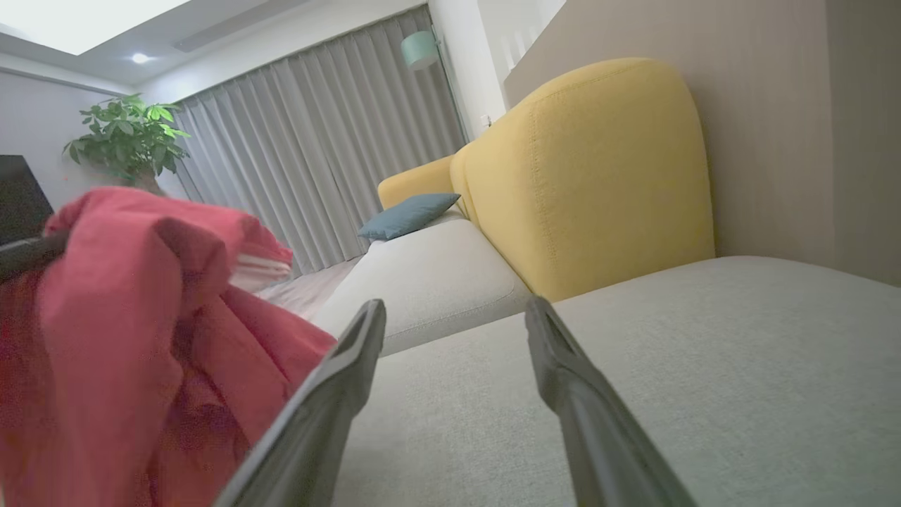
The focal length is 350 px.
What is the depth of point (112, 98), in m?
2.947
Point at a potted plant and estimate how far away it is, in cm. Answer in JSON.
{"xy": [129, 146], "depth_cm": 264.4}
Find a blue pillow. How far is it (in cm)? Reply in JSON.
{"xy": [402, 219], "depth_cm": 174.8}
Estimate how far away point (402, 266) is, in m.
1.027
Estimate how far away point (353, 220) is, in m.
3.726
